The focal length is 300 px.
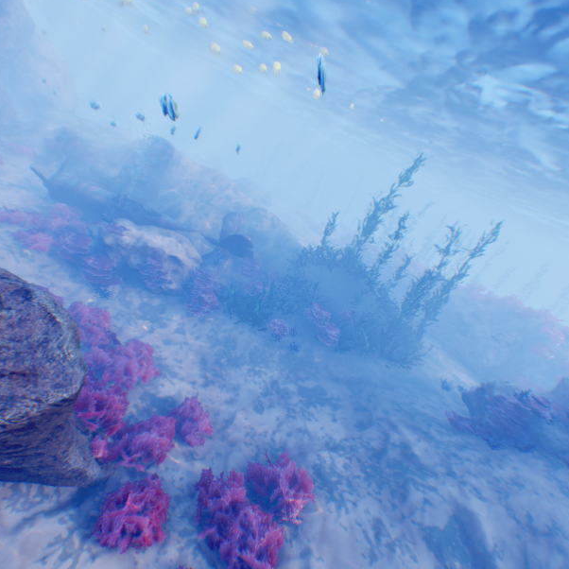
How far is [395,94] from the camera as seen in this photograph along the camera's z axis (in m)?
20.8

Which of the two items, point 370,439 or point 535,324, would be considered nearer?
point 370,439

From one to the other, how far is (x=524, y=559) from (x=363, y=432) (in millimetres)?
4173

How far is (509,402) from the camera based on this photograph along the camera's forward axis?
9086 millimetres

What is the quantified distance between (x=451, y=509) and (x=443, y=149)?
2981cm

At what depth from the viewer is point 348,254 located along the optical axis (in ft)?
55.9

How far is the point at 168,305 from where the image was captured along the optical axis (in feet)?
44.0

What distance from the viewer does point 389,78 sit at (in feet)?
61.3

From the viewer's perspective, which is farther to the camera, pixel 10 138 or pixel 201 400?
pixel 10 138

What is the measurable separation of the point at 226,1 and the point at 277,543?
86.5 feet

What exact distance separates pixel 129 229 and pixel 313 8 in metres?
13.8

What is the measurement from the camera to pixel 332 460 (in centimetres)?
825

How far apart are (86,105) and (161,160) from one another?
4131 centimetres

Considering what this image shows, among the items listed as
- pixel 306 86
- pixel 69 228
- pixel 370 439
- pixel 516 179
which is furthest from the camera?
pixel 306 86

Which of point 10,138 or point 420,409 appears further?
point 10,138

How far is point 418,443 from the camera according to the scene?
346 inches

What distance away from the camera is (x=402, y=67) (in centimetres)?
1648

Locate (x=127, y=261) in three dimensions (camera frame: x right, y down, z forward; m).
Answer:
(-6.92, -0.99, 13.20)

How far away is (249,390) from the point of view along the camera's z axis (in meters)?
10.7

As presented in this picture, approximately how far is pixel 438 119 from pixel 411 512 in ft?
77.3

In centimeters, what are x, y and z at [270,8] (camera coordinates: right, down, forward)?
(-78, -1526, 1700)

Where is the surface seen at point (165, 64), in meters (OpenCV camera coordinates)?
(-27.69, -50.98, 70.92)

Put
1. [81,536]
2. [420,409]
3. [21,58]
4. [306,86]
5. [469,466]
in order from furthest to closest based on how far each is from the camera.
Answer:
1. [306,86]
2. [21,58]
3. [420,409]
4. [469,466]
5. [81,536]
